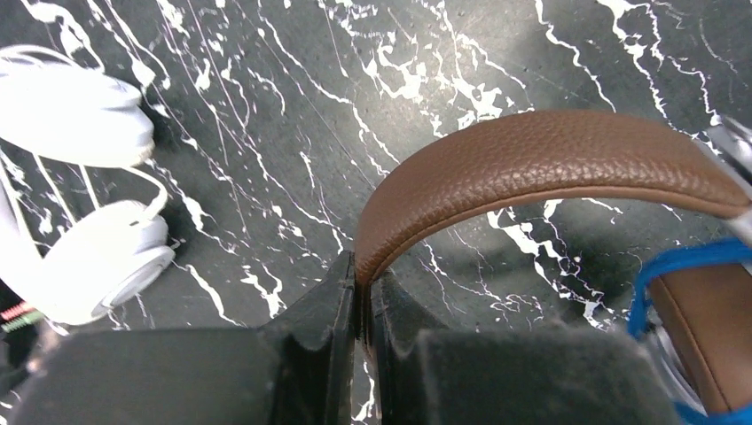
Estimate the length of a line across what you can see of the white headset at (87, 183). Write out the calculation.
Physical size ~ 17.2 cm
Endpoints: (87, 69), (87, 322)
Size in the image = 322 - 69 = 253 px
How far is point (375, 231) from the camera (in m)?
0.108
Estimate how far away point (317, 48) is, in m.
0.267
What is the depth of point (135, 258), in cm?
25.6
